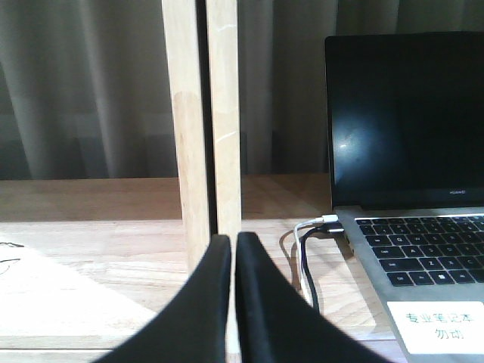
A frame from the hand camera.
the laptop lateral offset from the fingertips: Right 22.1 cm
the laptop along-axis offset from fingertips: 36.5 cm
